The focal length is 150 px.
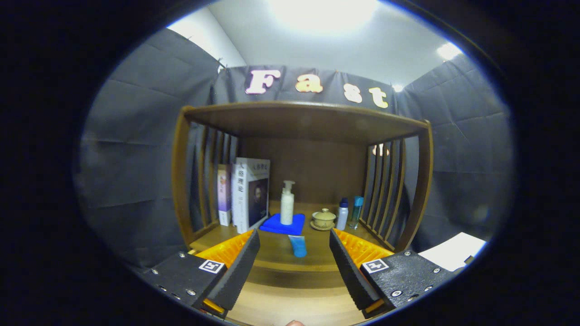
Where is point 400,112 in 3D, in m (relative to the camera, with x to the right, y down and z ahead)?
(1.028, -0.630, 1.052)

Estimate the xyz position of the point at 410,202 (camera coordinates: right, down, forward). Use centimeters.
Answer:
(89.9, 29.4, 85.5)

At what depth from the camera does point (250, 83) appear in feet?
3.220

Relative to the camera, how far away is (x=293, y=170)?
55.8 centimetres

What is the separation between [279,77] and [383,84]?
3.662 feet

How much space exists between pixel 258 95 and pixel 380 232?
46.54 inches

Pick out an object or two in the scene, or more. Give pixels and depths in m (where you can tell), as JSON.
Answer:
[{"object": "wooden countertop", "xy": [290, 280]}, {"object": "small light-blue tube", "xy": [298, 246], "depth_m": 0.322}, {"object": "folded blue cloth", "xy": [282, 228], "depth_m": 0.427}, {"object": "white pump bottle", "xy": [287, 203], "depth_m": 0.462}, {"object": "saucer", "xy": [322, 227], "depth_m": 0.437}]

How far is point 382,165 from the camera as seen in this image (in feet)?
1.329

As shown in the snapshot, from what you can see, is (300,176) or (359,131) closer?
(359,131)

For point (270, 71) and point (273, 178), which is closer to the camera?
point (273, 178)

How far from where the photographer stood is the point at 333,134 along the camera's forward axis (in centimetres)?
41.4

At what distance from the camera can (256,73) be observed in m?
1.001

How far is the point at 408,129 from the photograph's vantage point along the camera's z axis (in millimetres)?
251

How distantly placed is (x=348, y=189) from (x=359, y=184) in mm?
51

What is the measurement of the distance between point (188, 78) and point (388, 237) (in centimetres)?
143.7

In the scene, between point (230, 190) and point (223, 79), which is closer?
point (230, 190)

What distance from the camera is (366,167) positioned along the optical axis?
0.522 metres

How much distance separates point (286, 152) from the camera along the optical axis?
55.5 centimetres
